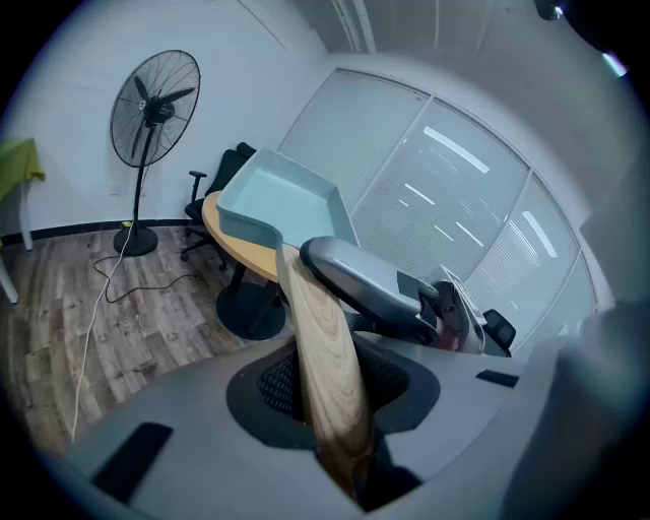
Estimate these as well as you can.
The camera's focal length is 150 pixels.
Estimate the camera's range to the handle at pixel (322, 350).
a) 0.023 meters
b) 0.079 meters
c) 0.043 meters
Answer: b) 0.079 meters
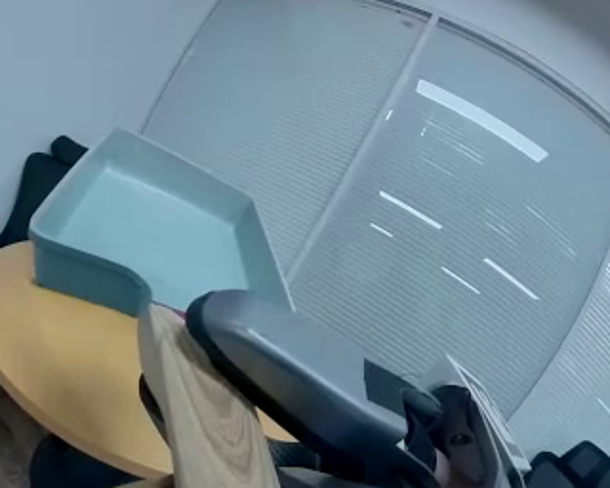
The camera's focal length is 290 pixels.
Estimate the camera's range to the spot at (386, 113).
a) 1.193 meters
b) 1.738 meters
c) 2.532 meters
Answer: a) 1.193 meters
